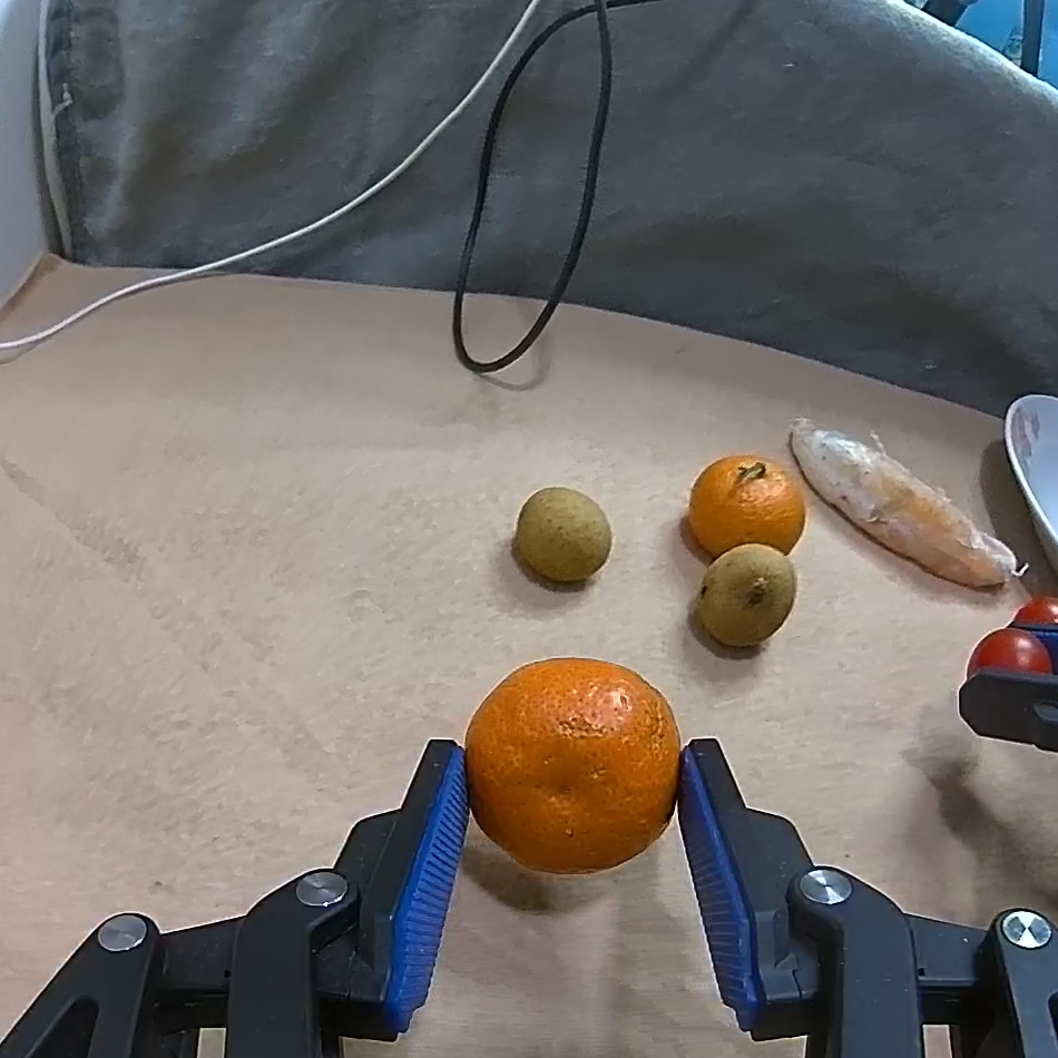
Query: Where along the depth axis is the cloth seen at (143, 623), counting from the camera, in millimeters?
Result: The cloth seen at (143, 623) sits about 153 mm away.
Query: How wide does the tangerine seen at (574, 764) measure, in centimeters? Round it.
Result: 4 cm wide.
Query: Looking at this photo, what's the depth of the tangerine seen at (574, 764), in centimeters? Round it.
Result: Looks like 11 cm.
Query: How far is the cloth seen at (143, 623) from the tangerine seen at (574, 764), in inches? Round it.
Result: 5 in
